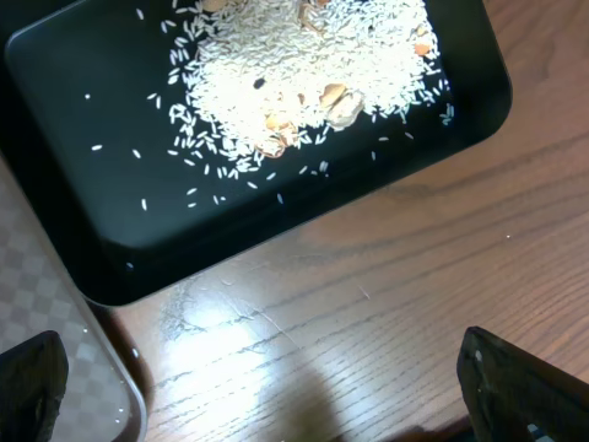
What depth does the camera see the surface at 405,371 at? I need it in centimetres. About 30.4 cm from the camera.
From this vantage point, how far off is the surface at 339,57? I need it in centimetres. 25.4 cm.
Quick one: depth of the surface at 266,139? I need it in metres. Looks like 0.257 m.
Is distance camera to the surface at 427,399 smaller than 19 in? Yes.
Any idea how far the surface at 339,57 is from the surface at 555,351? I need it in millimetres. Close to 269 mm.
